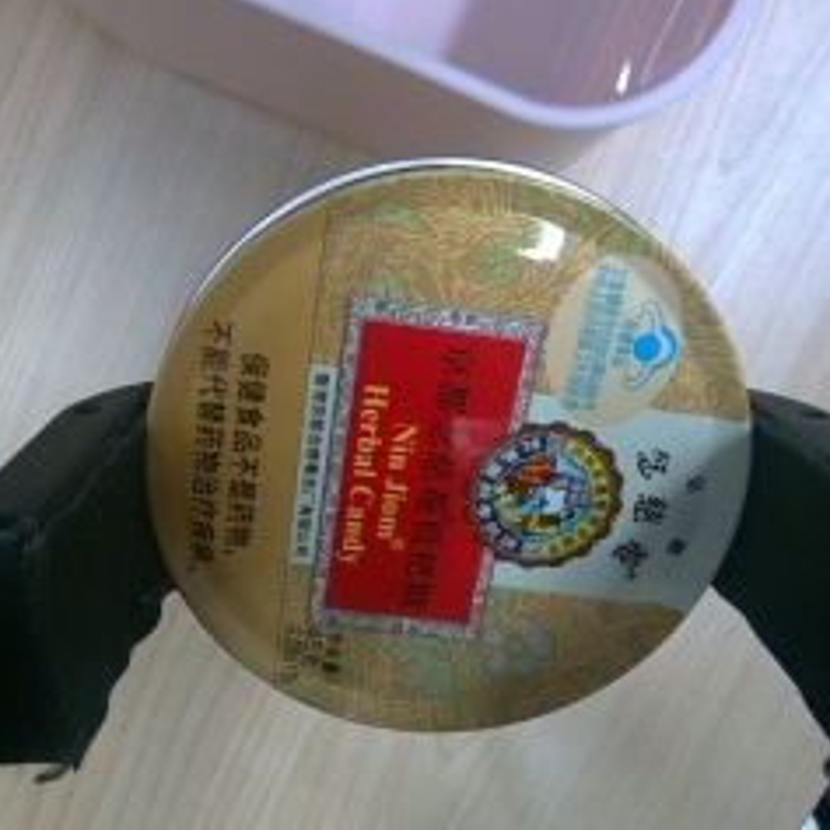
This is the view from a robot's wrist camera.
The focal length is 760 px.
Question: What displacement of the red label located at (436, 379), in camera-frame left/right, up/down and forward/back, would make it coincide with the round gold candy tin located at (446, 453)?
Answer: 0.1 inches right, 0.3 inches down, 0.1 inches forward

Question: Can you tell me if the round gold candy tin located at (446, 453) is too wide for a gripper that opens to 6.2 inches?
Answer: no

